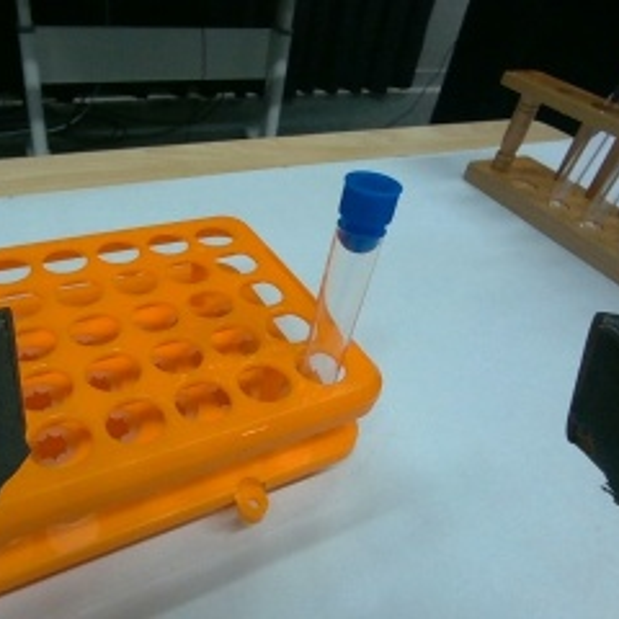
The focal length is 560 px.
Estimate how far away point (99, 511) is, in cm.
16.8
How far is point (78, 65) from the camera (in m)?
1.588
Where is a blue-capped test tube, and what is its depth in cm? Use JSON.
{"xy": [370, 192], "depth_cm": 15.3}
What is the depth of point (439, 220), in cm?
39.5
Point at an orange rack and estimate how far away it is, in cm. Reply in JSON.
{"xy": [179, 421], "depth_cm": 17.1}
